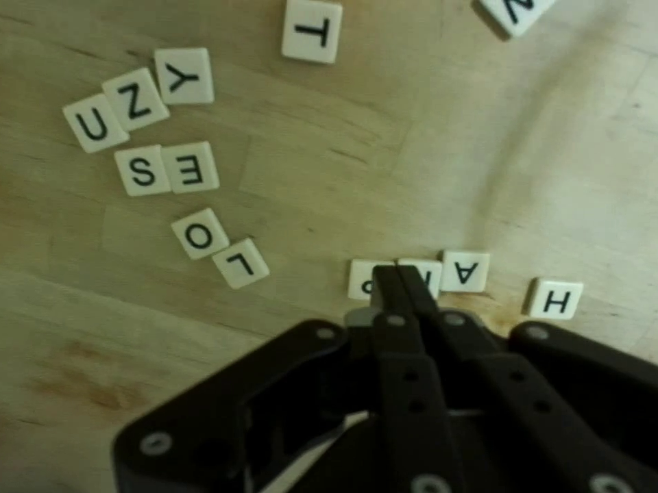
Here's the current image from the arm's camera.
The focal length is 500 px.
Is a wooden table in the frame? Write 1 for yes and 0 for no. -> 1
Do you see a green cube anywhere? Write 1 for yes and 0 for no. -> 0
